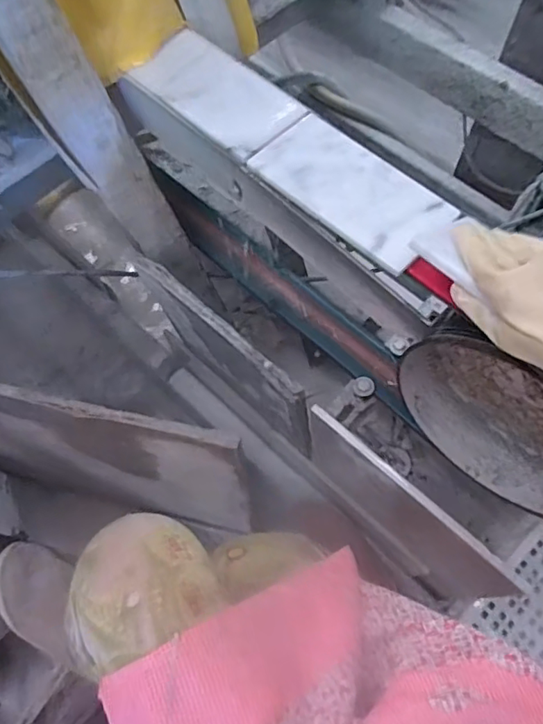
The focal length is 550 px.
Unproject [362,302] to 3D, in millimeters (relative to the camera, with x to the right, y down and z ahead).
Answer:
(93, -61, 565)

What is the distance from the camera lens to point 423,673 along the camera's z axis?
0.416 meters

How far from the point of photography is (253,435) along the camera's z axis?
1.035 metres

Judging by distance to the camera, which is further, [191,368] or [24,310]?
[24,310]

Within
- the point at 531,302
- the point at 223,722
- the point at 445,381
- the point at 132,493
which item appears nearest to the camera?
the point at 223,722

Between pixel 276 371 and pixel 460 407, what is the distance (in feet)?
0.887

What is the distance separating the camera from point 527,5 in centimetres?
111.8

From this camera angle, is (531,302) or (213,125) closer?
(531,302)

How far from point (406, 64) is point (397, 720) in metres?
1.213

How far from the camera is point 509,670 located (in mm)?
417

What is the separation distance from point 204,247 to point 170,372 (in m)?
0.333

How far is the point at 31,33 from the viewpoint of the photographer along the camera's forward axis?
0.534m

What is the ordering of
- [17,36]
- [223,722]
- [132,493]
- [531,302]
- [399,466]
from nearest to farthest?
[223,722] < [531,302] < [17,36] < [132,493] < [399,466]

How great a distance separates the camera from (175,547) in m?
0.398

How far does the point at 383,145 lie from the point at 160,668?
1.262 metres

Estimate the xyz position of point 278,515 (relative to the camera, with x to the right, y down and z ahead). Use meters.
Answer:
(0.015, 0.305, 1.101)

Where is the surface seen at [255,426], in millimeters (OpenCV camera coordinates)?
(-28, 118, 1005)

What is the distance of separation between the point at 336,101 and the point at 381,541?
3.640 feet

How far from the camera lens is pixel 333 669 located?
0.419 m

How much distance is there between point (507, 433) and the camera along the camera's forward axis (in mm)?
741

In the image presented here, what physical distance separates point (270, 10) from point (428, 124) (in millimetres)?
1130

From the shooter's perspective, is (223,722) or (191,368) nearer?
(223,722)

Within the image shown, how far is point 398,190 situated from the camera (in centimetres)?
55.5
